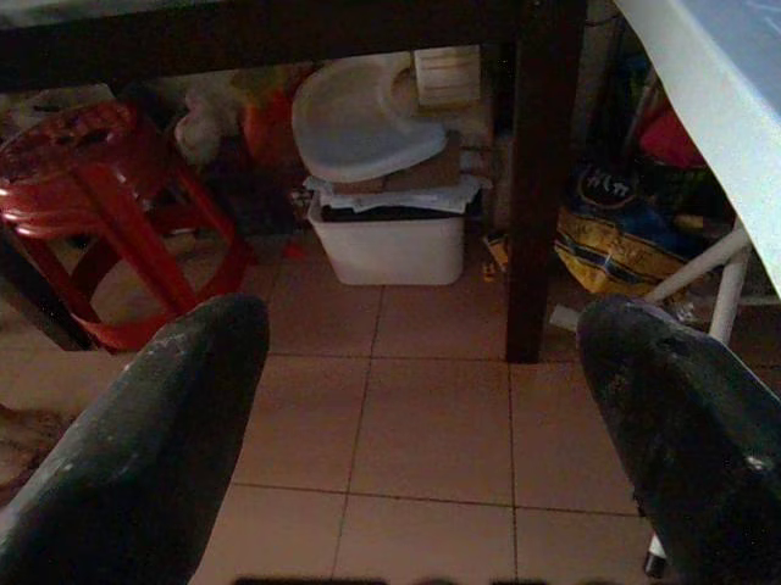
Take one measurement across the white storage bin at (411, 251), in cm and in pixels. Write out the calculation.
Real span ≈ 29.4 cm
Opposite edges: (320, 238), (462, 259)
Apparent span = √((462 − 320)² + (259 − 238)²) = 144 px
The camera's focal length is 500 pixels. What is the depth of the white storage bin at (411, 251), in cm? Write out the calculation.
Depth = focal length × real span ÷ apparent span = 500 × 29.4 ÷ 144 = 102.1 cm
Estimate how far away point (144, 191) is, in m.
0.86
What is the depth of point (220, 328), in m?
0.08
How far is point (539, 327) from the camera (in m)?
0.86
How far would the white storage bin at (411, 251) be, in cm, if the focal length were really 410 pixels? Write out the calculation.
Depth = focal length × real span ÷ apparent span = 410 × 29.4 ÷ 144 = 83.7 cm
